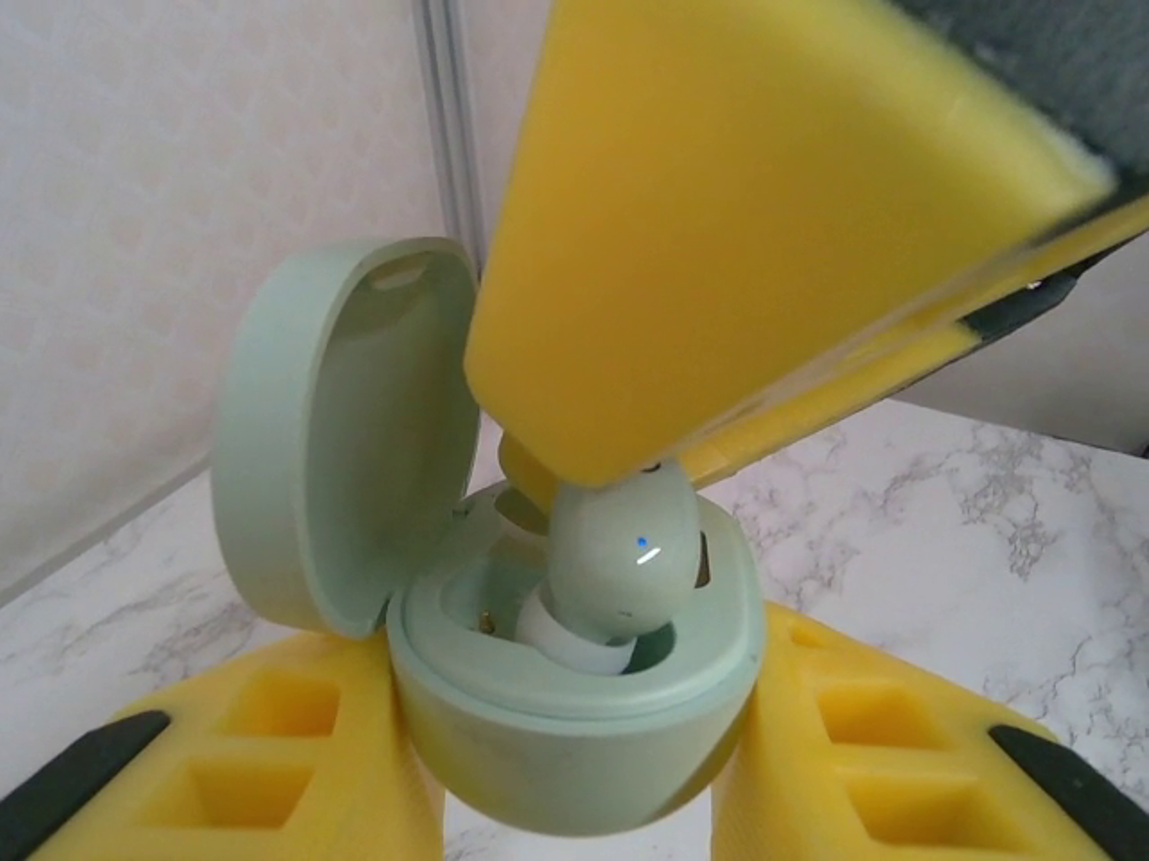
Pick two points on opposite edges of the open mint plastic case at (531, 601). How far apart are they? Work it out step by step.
Real span: about 5.8 cm
Opposite edges: (247, 317), (710, 780)
Span in pixels = sqrt((710 - 247)^2 + (780 - 317)^2) = 655 px
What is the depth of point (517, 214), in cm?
4.9
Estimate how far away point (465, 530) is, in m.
0.08
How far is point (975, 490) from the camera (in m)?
0.53
